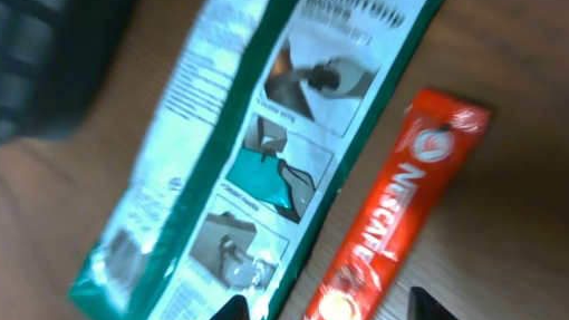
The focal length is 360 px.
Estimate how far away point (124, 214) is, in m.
0.226
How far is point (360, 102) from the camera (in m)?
0.173
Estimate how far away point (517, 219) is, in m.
0.147
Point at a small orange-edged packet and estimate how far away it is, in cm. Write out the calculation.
Location: (446, 120)
Opposite edges: (351, 229), (404, 260)
Size in pixels = √((404 − 351)² + (260 − 229)²) = 61 px
Real size ≈ 2.7 cm
Depth = focal length × real size ÷ size in pixels = 360 × 2.7 ÷ 61 = 15.9 cm
